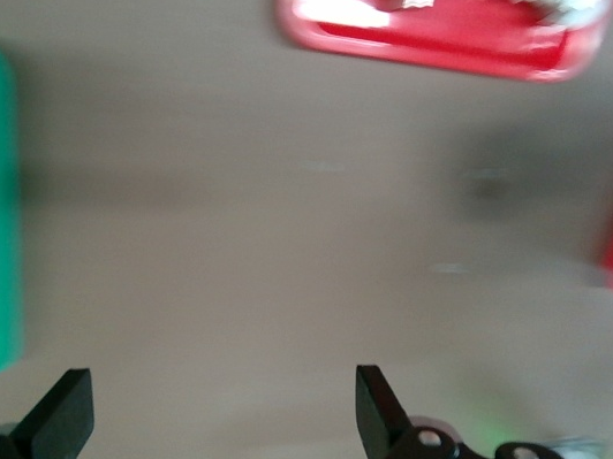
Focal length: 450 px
Input: left or right for the red tray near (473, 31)
Output: right
Input: Vertical offset of the red tray w.r.t. gripper axis, end-effector frame. (Unit: m)
Output: up by 0.216
Input: Robot, how far forward along the tool axis is the red tray from your fingertips, in m? Just the number.
Output: 0.313
